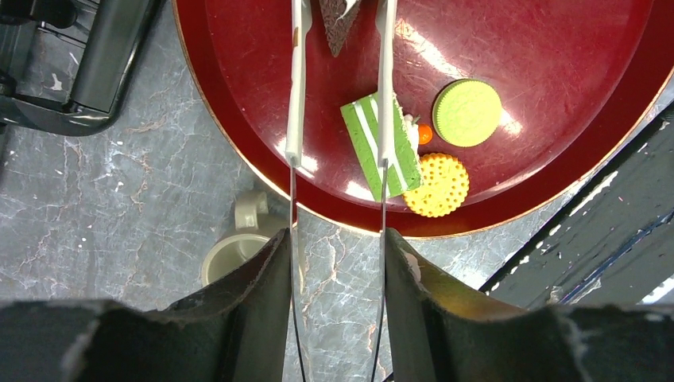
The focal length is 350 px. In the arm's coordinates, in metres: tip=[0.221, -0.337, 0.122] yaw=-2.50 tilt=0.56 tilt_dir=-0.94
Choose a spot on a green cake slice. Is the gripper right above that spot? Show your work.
Green cake slice: pixel (358, 111)
Spot straight below the gripper: (338, 171)
Offset right in the picture ≈ 0.014 m
Offset up in the picture ≈ 0.045 m
Picture right, in the arm's axes = (cos(yaw), sin(yaw)) = (cos(-2.50), sin(-2.50)) = (-0.801, -0.598)
Picture up, in the arm's axes = (-sin(yaw), cos(yaw)) = (0.598, -0.801)
Move = offset right × picture right + offset up × picture up = 0.014 × (-0.801, -0.598) + 0.045 × (0.598, -0.801) = (0.016, -0.044) m
New position = tip + move = (0.221, -0.337) + (0.016, -0.044) = (0.237, -0.381) m
Length of the move = √(0.016² + (-0.044)²) = 0.047 m
Lined up (within 0.02 m)? 0.047 ≥ 0.02, so no
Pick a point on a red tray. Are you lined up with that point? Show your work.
Red tray: pixel (574, 57)
Spot straight below the gripper: (338, 171)
Offset right in the picture ≈ 0.157 m
Offset up in the picture ≈ 0.077 m
Picture right, in the arm's axes = (cos(yaw), sin(yaw)) = (cos(-2.50), sin(-2.50)) = (-0.801, -0.598)
Picture up, in the arm's axes = (-sin(yaw), cos(yaw)) = (0.598, -0.801)
Move = offset right × picture right + offset up × picture up = 0.157 × (-0.801, -0.598) + 0.077 × (0.598, -0.801) = (-0.080, -0.156) m
New position = tip + move = (0.221, -0.337) + (-0.080, -0.156) = (0.141, -0.493) m
Length of the move = √((-0.080)² + (-0.156)²) = 0.175 m
Lined up (within 0.02 m)? 0.175 ≥ 0.02, so no
